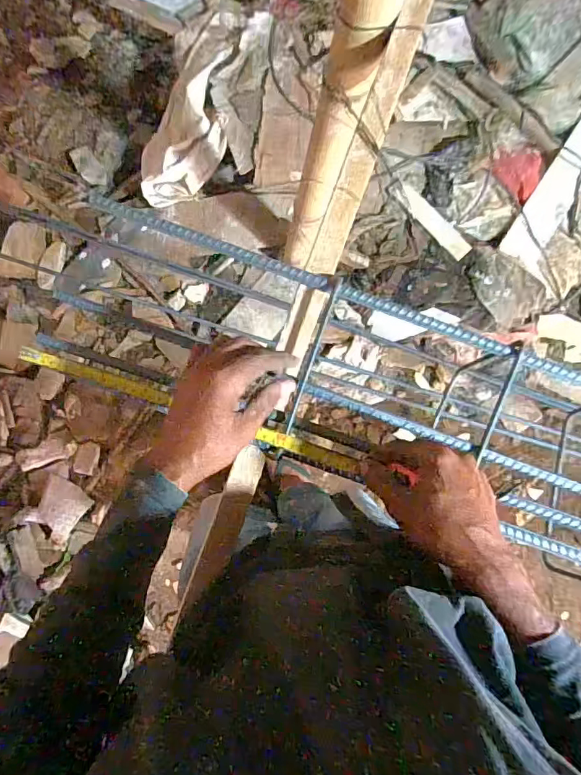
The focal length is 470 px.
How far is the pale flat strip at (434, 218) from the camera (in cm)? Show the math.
Edge pixels: (401, 186), (469, 252)
True span ≈ 25.5 cm
Span in the image = sqrt((469 - 401)^2 + (252 - 186)^2) = 95 px
Distance = focal length * true span / span in the image = 470 * 25.5 / 95 = 126.2 cm
